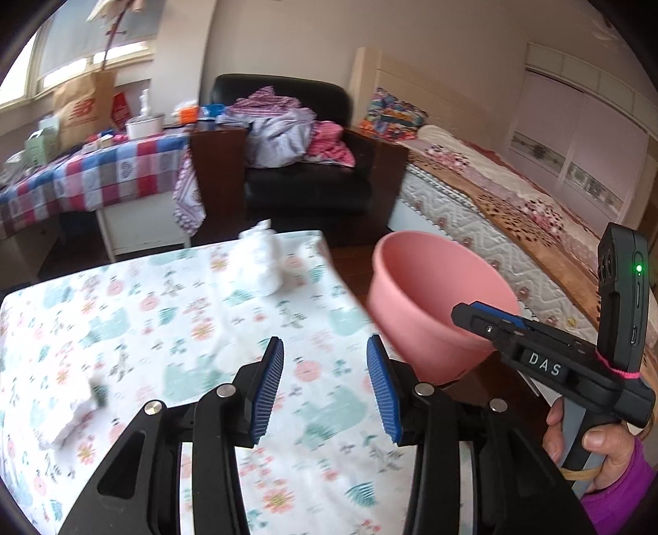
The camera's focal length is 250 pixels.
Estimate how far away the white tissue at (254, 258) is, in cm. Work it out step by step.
True size ≈ 7.3 cm
Opposite edges: (252, 228), (258, 296)
Size in the image = √((258 - 252)² + (296 - 228)²) = 68 px
Distance = focal length · true size / size in the image = 250 · 7.3 / 68 = 26.8 cm
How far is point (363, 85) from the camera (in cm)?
124.4
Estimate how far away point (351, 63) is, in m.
1.204
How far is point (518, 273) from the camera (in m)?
0.720
